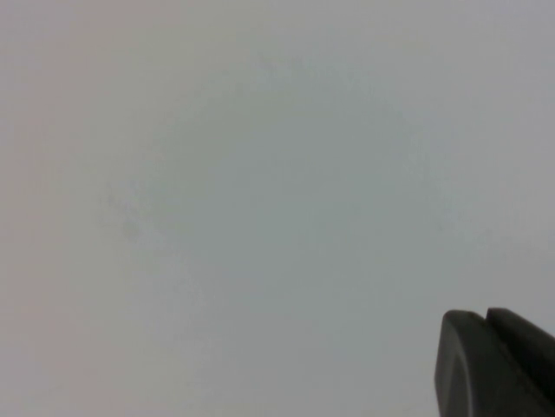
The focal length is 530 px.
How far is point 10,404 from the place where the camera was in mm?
453

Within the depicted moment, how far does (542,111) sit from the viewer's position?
393 millimetres

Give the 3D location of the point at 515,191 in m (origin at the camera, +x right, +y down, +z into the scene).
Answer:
(0.180, -0.017, 0.404)

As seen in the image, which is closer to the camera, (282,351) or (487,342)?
(487,342)

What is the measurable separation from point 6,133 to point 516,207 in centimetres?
39.5

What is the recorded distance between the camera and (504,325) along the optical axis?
0.10 metres

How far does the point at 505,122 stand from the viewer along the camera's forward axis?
396 mm

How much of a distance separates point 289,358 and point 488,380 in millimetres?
362

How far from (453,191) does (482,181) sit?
0.074 ft

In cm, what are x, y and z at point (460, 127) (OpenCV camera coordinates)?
(13.6, -6.4, 39.7)

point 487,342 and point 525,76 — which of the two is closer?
point 487,342

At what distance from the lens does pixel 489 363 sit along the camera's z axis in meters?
0.09

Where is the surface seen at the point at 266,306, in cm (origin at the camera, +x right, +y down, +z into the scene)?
(-1.0, 7.5, 42.5)

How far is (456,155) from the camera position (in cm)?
40.0

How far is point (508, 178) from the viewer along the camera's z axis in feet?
1.32

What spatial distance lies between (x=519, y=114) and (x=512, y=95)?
15 millimetres

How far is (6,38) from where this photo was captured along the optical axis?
1.306ft

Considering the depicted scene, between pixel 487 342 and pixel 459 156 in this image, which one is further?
pixel 459 156

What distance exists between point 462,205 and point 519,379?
0.34 meters

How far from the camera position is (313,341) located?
42.8 cm
